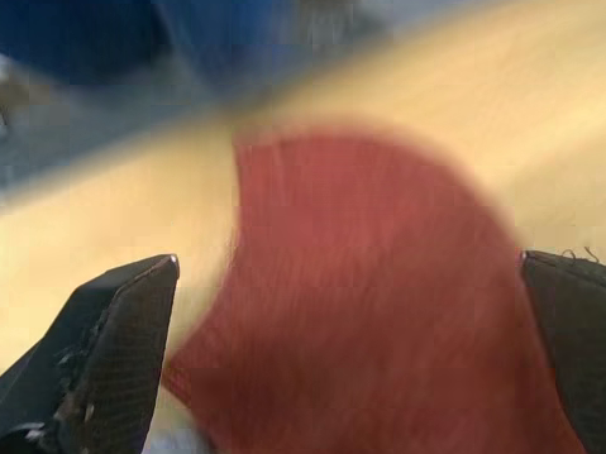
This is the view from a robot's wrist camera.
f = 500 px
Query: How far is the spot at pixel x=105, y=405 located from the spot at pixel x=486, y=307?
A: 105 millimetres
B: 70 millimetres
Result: B
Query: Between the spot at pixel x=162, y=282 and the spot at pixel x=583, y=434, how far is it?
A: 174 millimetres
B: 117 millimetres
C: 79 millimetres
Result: C
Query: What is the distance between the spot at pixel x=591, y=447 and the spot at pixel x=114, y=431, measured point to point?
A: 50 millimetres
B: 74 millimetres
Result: B
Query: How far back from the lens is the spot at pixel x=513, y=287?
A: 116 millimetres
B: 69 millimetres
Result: A
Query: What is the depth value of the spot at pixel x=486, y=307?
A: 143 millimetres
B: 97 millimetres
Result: B
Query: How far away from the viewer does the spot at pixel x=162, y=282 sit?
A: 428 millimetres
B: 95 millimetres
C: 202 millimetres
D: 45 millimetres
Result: B
